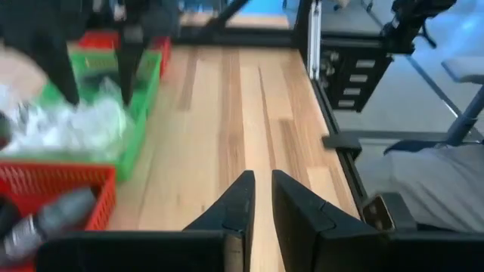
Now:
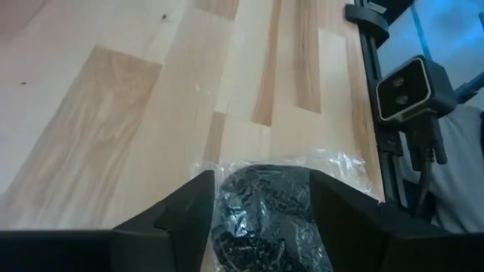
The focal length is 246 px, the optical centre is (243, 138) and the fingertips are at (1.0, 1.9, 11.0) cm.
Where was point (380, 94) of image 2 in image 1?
[365, 216]
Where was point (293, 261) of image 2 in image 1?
out of view
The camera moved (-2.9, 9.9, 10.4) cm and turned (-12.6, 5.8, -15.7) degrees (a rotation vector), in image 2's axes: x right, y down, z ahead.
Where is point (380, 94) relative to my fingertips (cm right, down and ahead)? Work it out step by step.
Same point in image 1: (365, 216)
Lens distortion: small
With the camera's turn undone = (365, 216) rotated by (12.6, -5.8, 15.7) degrees = (314, 182)
Shift in y = 182 - 94 = 88 px
Pixels from centre = 182 - 138 = 44 px
Depth = (focal length * move down - pixels from centre * move ahead) / shift = (246 * 9.9 - 44 * 10.4) / 88 = (2435.4 - 457.6) / 88 = 1977.8 / 88 = 22.5 cm
Right of the camera = (x - centre x) * depth / focal length = (380 - 243) * 22.5 / 246 = 12.5 cm
Down from the camera = (y - centre y) * depth / focal length = (94 - 138) * 22.5 / 246 = -4.0 cm
From the fingertips = (right, down, depth) - fingertips = (12.5, -4.0, 22.5) - (1.0, 1.9, 11.0) = (11.5, -5.9, 11.5) cm
Between the fingers? no
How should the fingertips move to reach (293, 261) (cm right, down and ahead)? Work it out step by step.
Same point in image 1: out of view, so can't triangulate
Depth by eye: about 13.5 cm
Right of the camera = (x - centre x) * depth / focal length = (293 - 243) * 13.5 / 246 = 2.7 cm
Down from the camera = (y - centre y) * depth / focal length = (261 - 138) * 13.5 / 246 = 6.8 cm
From the fingertips = (right, down, depth) - fingertips = (2.7, 6.8, 13.5) - (1.0, 1.9, 11.0) = (1.7, 4.9, 2.5) cm
Between the fingers? no
